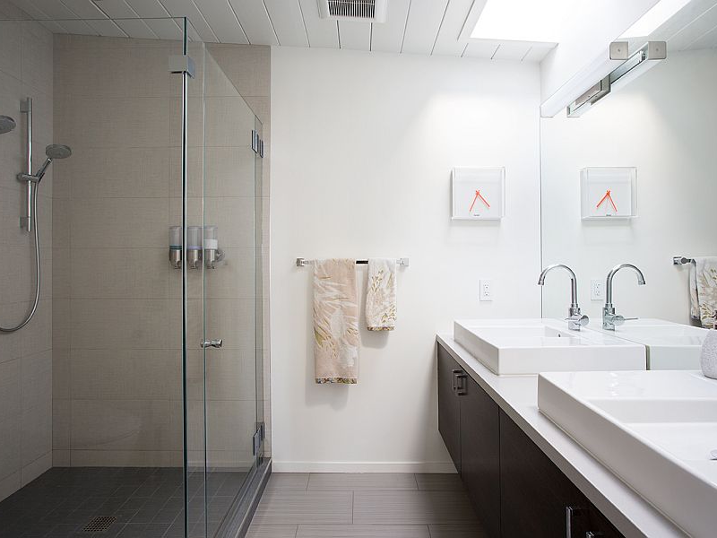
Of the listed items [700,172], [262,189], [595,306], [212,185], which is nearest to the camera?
[700,172]

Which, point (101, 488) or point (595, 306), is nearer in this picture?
point (101, 488)

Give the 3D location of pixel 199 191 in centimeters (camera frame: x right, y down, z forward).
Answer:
(-52, -25, 154)

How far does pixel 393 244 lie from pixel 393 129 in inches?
24.6

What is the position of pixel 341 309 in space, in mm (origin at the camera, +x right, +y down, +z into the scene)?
(-89, 215, 2501)

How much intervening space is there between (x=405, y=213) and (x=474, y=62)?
0.91 metres

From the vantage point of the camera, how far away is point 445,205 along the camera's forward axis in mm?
2595

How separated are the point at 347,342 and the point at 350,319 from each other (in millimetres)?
123

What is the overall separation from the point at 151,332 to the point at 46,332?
1.00 feet

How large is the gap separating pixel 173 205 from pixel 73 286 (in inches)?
15.2

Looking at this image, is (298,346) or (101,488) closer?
(101,488)

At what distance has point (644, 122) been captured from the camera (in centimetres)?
162

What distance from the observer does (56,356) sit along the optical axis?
1.40 m

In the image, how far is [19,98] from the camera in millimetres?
1405

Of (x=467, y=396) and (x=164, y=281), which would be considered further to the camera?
(x=467, y=396)

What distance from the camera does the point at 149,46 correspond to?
1432 mm

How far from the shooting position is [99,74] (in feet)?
4.69

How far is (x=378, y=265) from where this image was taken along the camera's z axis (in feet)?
8.26

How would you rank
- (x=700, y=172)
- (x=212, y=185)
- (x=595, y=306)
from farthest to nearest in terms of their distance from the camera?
(x=595, y=306)
(x=212, y=185)
(x=700, y=172)

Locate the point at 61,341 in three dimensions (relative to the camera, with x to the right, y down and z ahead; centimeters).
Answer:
(-89, 22, 141)

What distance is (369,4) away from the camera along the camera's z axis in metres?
2.07

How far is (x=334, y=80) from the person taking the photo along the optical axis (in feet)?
8.43

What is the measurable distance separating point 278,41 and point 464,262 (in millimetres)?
1537
